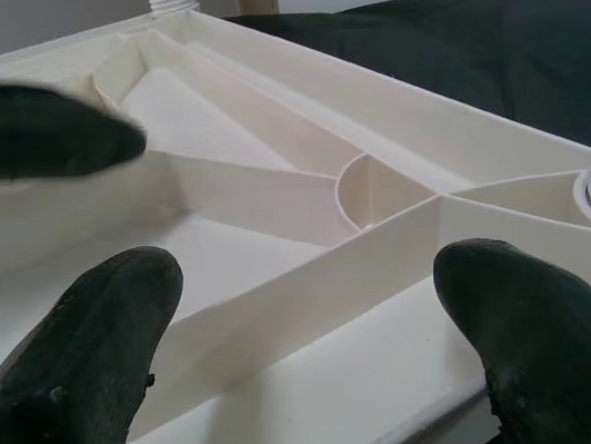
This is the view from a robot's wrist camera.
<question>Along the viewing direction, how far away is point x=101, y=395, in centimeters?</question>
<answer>around 6.3 cm</answer>
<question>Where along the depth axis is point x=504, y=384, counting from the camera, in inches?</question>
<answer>around 3.1 in</answer>
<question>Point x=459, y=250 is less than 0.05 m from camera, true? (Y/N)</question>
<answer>N</answer>
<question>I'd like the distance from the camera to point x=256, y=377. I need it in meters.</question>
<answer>around 0.124 m</answer>
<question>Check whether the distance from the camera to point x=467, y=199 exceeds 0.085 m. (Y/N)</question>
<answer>Y</answer>
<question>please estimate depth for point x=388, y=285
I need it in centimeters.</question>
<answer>around 13.3 cm</answer>
